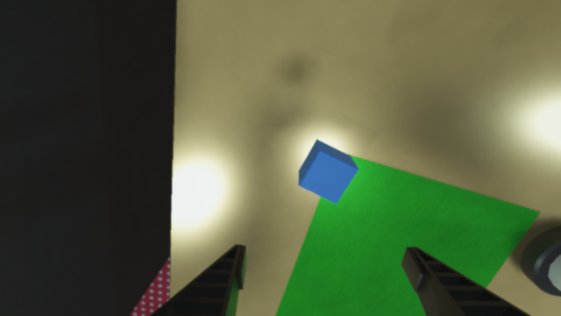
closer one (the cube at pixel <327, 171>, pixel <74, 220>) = The cube at pixel <327, 171>
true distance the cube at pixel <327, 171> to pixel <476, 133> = 17.3cm
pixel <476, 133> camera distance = 28.1cm
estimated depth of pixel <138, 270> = 66.4cm
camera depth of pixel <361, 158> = 29.7cm
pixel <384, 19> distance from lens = 25.2cm
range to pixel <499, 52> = 25.5cm
